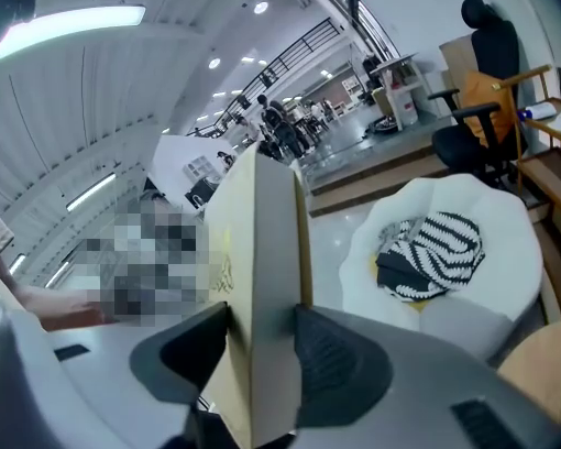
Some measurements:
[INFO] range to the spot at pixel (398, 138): 155.9 cm
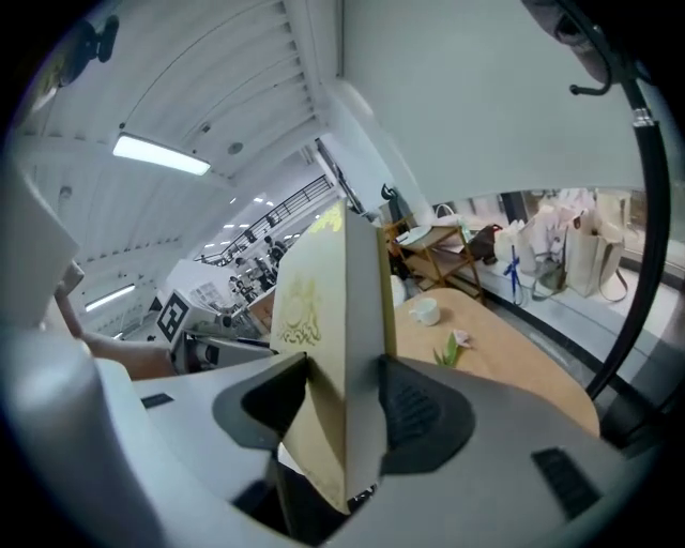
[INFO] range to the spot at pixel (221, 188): 233.9 cm
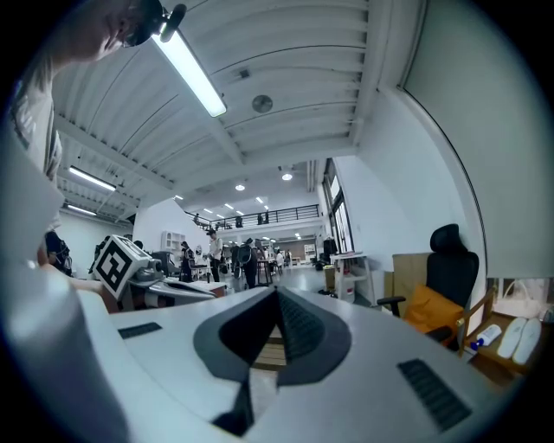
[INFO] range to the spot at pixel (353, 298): 168.3 cm
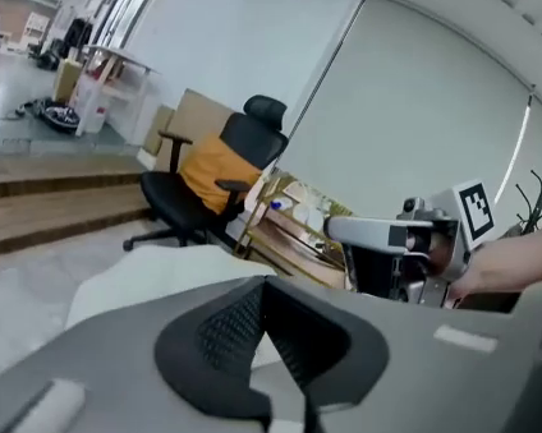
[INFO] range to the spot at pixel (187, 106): 138.6 cm
